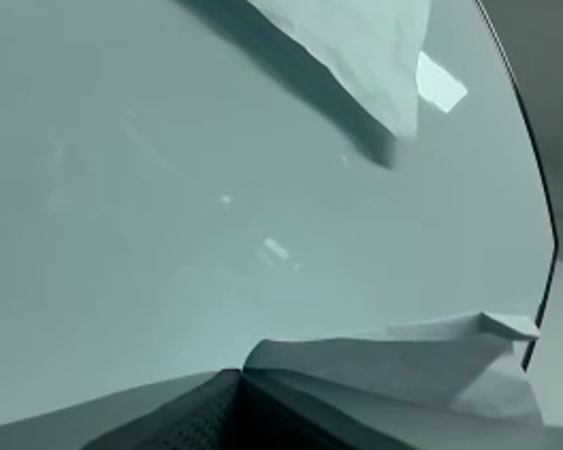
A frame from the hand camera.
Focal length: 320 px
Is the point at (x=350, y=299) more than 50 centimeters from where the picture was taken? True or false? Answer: False
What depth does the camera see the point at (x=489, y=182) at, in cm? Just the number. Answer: 33.6
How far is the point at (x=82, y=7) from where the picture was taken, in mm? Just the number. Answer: 106
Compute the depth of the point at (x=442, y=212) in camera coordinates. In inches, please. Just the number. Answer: 10.5
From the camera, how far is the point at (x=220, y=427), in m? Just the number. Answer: 0.090
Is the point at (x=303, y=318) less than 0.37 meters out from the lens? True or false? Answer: True
